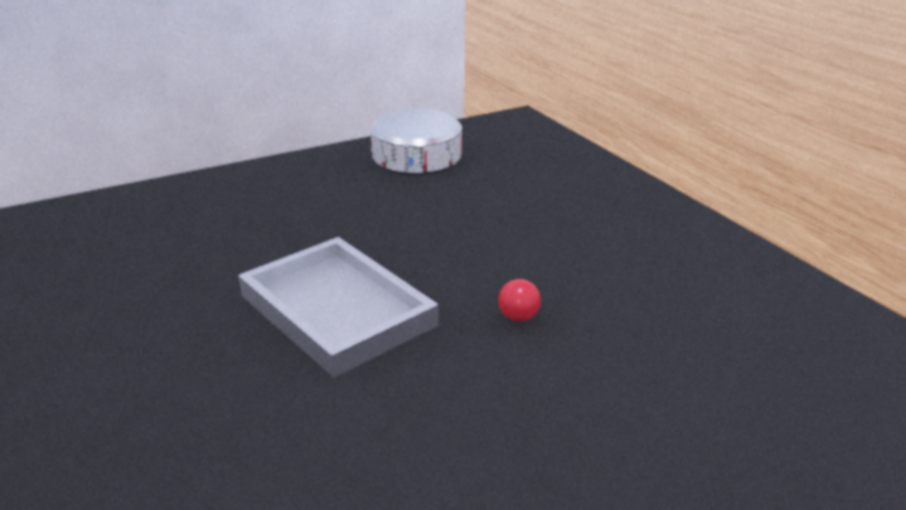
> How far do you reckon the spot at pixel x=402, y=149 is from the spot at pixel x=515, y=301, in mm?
248
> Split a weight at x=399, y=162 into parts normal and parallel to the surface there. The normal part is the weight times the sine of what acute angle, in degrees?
0
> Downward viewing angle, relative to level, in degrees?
31
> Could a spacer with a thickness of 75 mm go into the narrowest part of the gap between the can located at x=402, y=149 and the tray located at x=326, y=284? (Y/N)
Y.
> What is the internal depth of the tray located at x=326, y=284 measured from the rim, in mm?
11
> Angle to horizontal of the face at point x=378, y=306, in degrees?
0
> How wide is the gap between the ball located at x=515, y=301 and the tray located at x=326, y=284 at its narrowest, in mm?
41
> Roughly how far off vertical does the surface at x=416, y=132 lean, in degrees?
89
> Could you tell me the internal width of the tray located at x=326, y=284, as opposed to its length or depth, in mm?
69
